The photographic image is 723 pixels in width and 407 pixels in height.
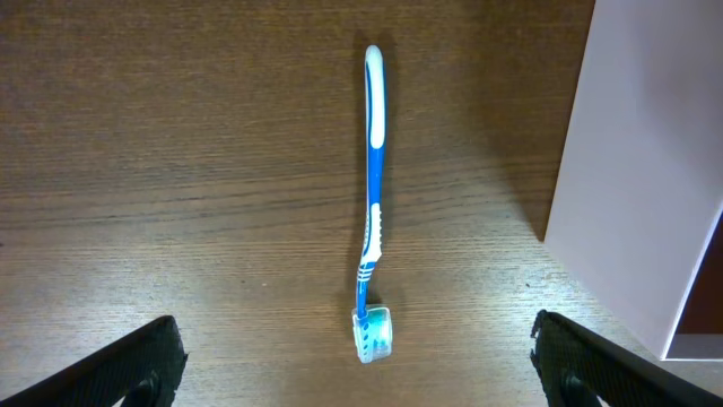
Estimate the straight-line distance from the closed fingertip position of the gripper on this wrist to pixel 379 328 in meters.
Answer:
0.147

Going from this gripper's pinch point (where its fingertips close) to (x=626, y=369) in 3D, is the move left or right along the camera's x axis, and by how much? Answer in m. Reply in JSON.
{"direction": "right", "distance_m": 0.048}

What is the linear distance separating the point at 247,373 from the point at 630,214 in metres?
0.253

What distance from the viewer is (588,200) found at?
7.13 inches

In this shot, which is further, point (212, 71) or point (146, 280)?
point (146, 280)

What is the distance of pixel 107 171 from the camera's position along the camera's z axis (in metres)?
0.203

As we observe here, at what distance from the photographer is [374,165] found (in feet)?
0.643

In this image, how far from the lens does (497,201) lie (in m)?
0.217

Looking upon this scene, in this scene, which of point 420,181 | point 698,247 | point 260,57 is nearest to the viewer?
point 698,247

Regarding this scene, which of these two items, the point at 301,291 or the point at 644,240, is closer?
the point at 644,240

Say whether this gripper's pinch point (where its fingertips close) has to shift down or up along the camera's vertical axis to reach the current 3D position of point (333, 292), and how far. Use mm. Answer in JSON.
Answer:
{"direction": "down", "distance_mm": 23}

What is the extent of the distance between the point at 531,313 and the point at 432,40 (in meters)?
0.188

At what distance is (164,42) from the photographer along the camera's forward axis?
179 mm

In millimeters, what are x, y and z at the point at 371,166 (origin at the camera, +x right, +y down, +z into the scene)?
(4, -20, 196)

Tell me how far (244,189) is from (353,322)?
0.114 meters

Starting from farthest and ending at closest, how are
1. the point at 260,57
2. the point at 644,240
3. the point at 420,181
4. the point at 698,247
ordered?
the point at 420,181
the point at 260,57
the point at 644,240
the point at 698,247

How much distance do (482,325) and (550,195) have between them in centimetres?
10.0

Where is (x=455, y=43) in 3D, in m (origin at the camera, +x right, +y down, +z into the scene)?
(0.047, -0.081, 0.183)

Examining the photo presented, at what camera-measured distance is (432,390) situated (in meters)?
0.274

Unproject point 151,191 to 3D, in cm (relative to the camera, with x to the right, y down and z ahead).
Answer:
(-12.0, -0.7, 20.8)

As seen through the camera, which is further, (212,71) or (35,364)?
(35,364)

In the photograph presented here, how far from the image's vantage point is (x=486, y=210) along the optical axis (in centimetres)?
21.9

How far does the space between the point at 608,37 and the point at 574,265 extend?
0.368ft

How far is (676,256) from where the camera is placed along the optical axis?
0.432ft

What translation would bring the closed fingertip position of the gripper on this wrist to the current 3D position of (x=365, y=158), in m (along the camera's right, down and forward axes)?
(0.002, -0.059, 0.109)

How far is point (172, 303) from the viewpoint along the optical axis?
23.7 centimetres

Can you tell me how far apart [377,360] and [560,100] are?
0.667ft
